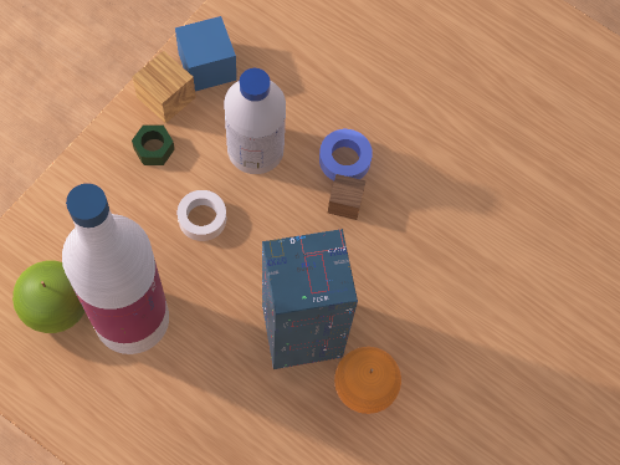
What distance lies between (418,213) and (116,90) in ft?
3.23

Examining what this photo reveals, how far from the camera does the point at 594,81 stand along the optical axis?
48.06 inches

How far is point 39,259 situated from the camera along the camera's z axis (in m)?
1.11

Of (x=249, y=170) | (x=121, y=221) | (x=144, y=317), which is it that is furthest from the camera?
(x=249, y=170)

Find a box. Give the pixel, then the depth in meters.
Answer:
(307, 297), 0.910 meters

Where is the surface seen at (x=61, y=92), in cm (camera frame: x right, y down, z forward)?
(-45.6, -25.7, 196.8)

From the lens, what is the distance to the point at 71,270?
900 millimetres

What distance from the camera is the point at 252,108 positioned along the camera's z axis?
1048 millimetres

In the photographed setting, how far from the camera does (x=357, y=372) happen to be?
101.9 cm

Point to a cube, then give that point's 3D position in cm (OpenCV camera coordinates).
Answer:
(346, 197), at (3.8, -3.7, 111.6)

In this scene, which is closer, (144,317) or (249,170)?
(144,317)

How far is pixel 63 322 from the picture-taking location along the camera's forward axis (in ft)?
3.42

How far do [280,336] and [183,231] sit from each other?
214 millimetres

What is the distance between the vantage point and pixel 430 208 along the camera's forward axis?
3.778 feet

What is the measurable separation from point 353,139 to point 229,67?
0.520ft

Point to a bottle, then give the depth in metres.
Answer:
(255, 122), 1.057 metres

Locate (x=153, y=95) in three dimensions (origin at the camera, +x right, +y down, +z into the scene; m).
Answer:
(-0.167, -0.146, 1.137)

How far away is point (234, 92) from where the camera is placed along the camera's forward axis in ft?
3.48

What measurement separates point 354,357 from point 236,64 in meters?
0.38
